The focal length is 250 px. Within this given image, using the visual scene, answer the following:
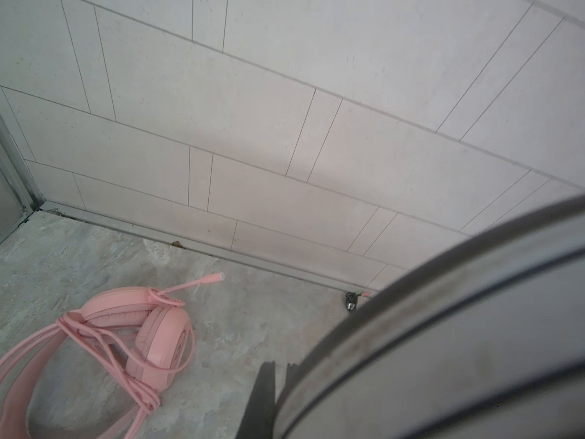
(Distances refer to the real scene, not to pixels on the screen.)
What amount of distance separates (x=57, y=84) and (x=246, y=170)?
0.283 m

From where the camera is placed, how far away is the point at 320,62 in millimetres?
309

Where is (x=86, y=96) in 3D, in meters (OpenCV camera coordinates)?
(-0.297, -0.165, 0.341)

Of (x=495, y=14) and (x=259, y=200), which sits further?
(x=259, y=200)

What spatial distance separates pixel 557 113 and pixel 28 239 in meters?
0.800

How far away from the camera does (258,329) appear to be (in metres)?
0.421

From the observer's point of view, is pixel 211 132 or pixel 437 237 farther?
pixel 437 237

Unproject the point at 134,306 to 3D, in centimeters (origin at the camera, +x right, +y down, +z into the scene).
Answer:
(-20.2, 10.4, 29.4)

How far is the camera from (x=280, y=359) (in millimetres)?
402

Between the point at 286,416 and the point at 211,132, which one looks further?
the point at 211,132

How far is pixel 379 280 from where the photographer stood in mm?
583

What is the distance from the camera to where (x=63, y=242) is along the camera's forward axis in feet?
1.332

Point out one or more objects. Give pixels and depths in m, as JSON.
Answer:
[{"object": "pink headphones", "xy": [160, 334], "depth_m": 0.277}]

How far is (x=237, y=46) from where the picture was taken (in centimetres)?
30.1

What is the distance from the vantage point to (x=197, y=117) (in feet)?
1.171

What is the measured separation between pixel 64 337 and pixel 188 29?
391 millimetres

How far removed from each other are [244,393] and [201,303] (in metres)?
0.153

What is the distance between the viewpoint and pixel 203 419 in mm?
315
